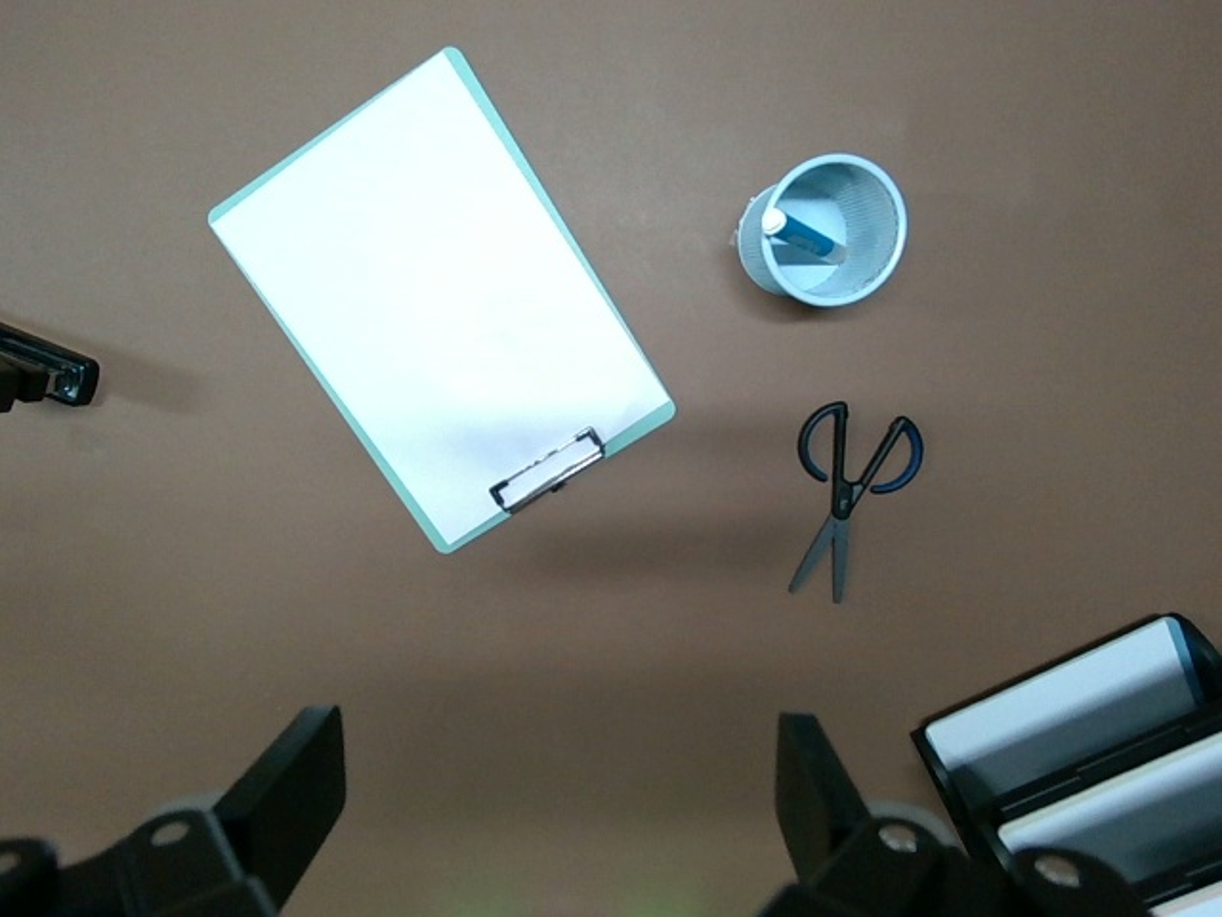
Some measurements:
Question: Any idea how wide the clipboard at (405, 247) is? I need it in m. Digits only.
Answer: 0.219

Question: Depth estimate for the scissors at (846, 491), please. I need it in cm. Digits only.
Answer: 58.2

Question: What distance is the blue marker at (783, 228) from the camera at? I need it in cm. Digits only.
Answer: 47.2

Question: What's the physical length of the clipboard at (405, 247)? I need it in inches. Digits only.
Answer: 12.2

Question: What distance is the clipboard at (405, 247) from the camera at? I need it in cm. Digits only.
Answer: 54.5

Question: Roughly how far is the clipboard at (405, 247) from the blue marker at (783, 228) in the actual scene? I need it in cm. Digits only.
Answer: 27.3

